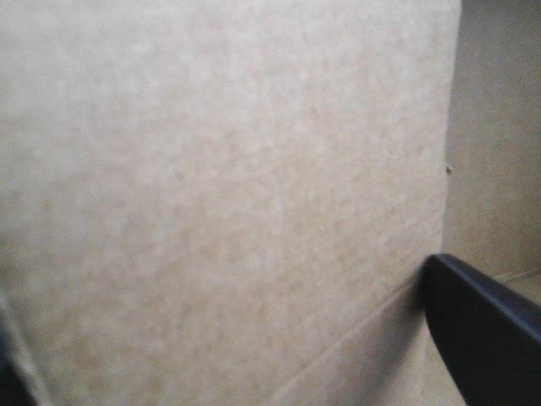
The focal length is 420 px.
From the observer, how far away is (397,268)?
0.352ft

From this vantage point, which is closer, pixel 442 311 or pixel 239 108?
pixel 239 108

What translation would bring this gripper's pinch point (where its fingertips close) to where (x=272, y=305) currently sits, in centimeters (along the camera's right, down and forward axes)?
(-0.1, -0.9, -4.4)

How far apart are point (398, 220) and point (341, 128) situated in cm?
3.5

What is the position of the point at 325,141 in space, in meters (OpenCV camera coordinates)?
(0.011, -0.008, 0.078)

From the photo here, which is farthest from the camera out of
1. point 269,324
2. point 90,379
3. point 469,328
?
point 469,328

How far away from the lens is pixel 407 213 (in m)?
0.11

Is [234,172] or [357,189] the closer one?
[234,172]

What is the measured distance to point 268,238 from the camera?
7.2 centimetres

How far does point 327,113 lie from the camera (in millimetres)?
77

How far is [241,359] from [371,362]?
4.8 centimetres

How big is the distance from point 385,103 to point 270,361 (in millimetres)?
57

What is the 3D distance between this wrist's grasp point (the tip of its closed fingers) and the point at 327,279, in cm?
3.7

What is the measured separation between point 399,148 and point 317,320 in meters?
0.04

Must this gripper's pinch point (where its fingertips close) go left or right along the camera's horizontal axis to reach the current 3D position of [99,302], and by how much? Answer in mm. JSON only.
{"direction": "left", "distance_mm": 23}

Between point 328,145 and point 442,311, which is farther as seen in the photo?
point 442,311

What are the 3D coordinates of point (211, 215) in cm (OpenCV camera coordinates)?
(-0.8, 0.5, 6.3)

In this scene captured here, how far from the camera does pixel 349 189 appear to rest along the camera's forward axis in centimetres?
8.6

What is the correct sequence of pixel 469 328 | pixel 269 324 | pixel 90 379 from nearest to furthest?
pixel 90 379
pixel 269 324
pixel 469 328

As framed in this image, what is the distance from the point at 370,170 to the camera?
3.55 inches

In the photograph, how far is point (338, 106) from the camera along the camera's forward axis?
0.08 meters

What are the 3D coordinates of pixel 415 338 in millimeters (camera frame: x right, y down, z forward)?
(44, 46, 124)

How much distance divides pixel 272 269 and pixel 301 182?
0.02 metres

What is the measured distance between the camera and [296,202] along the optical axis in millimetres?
75

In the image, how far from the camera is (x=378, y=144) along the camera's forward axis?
0.296ft
